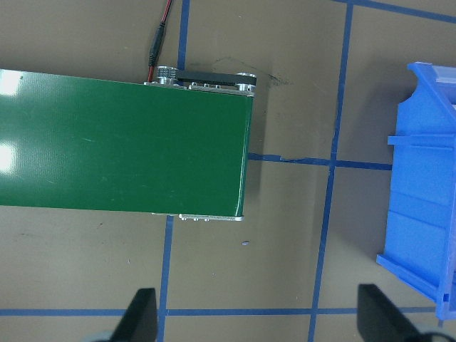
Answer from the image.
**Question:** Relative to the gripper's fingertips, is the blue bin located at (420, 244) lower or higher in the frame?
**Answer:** The blue bin located at (420, 244) is higher in the frame.

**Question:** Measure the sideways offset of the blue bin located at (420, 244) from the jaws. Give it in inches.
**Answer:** Maybe 9.8 inches right.

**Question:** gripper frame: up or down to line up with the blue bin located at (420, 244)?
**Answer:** Go down.

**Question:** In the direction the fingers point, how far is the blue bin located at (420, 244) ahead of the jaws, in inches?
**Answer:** Approximately 11.3 inches.

